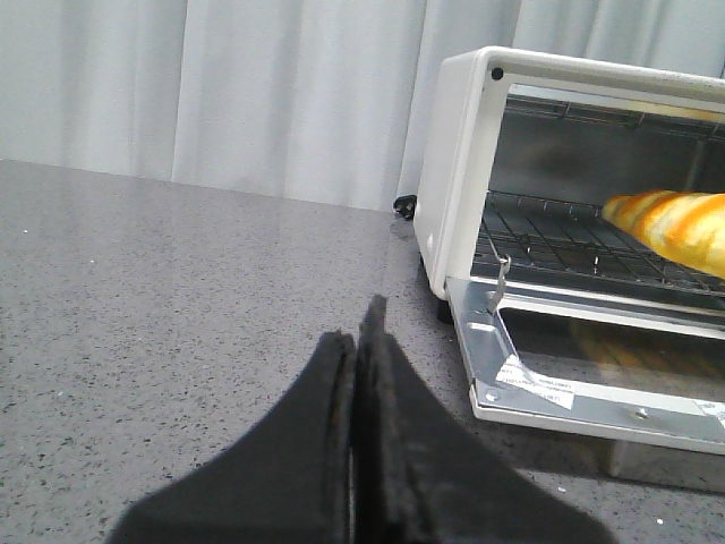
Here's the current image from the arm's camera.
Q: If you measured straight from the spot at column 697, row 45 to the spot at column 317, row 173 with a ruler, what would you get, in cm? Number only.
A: 51.3
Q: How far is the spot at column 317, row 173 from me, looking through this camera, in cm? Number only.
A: 77.4
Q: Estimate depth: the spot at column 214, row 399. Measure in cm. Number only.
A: 29.6
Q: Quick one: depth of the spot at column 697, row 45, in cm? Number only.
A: 70.7
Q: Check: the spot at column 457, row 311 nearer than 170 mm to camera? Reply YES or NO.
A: NO
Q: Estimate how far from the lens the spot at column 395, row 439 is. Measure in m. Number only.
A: 0.076
